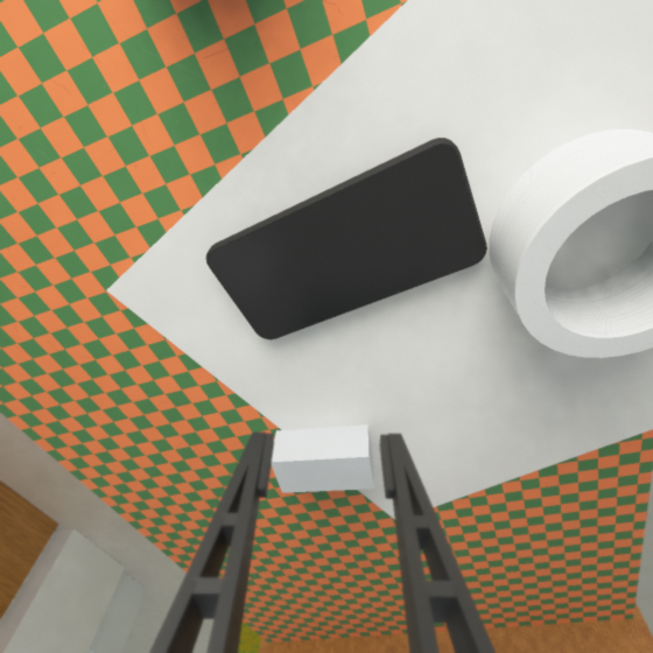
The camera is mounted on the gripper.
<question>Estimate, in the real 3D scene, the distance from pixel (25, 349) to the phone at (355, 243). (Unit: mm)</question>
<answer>Somewhere around 259 millimeters.</answer>
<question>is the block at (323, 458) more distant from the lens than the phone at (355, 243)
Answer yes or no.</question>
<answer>Yes</answer>
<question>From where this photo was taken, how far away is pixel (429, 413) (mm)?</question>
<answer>Close to 317 millimeters.</answer>
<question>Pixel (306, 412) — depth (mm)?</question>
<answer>I'd say 324 millimeters.</answer>
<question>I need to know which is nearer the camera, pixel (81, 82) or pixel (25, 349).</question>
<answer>Pixel (81, 82) is in front.</answer>
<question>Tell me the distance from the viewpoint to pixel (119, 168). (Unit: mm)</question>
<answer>About 222 millimeters.</answer>
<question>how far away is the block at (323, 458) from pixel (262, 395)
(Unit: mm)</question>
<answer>About 66 millimeters apart.</answer>
